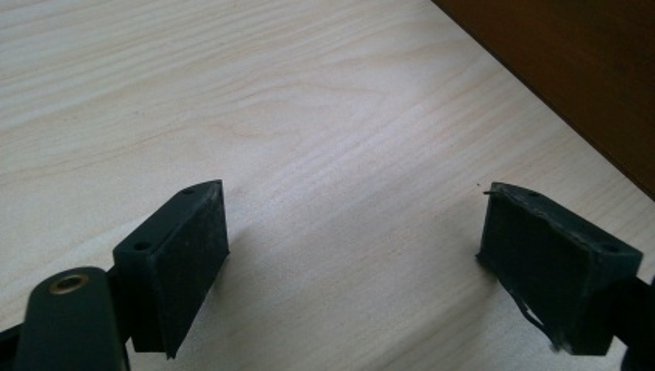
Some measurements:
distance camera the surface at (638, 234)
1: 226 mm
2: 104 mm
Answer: 2
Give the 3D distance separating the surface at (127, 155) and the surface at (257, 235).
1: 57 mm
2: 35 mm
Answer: 1
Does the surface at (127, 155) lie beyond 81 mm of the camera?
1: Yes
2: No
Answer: 1
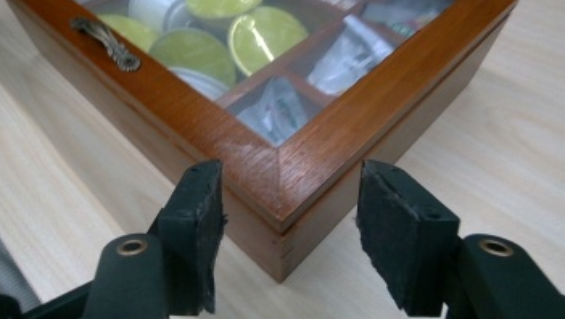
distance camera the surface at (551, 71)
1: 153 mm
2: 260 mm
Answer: 2
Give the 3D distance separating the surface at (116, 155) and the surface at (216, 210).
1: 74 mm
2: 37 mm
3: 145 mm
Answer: 3
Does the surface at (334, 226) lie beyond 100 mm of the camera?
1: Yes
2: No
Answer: 1
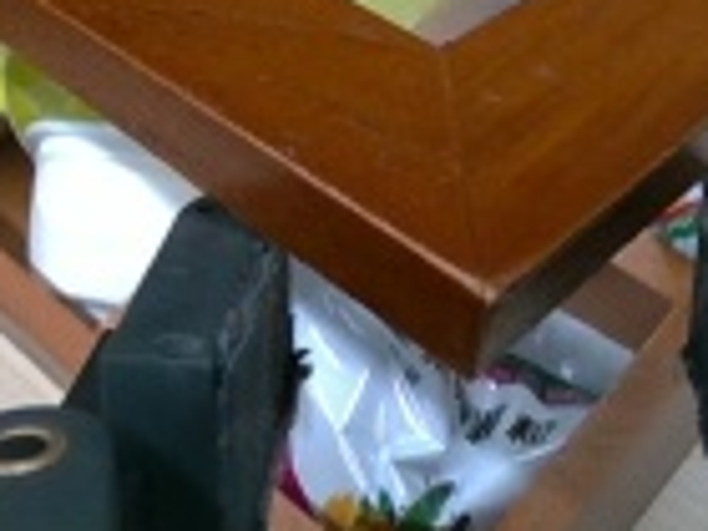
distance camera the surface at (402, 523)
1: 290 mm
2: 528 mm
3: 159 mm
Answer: 3
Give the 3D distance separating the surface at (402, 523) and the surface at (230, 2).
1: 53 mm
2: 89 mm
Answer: 2
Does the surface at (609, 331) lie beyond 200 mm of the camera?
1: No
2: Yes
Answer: 1
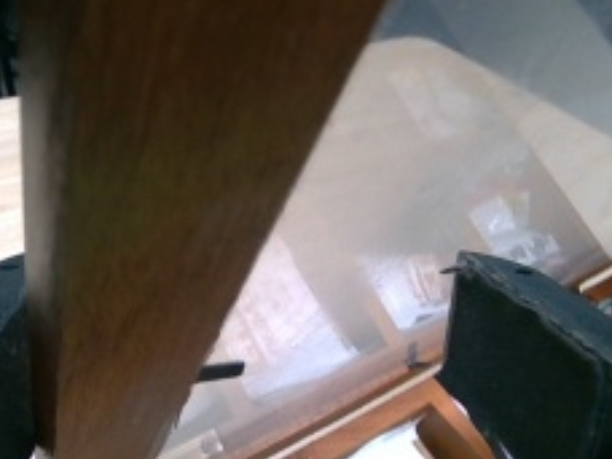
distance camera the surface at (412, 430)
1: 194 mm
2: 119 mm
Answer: 1
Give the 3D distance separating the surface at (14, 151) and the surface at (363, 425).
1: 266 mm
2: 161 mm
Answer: 1
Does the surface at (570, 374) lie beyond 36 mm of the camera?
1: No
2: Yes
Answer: 2
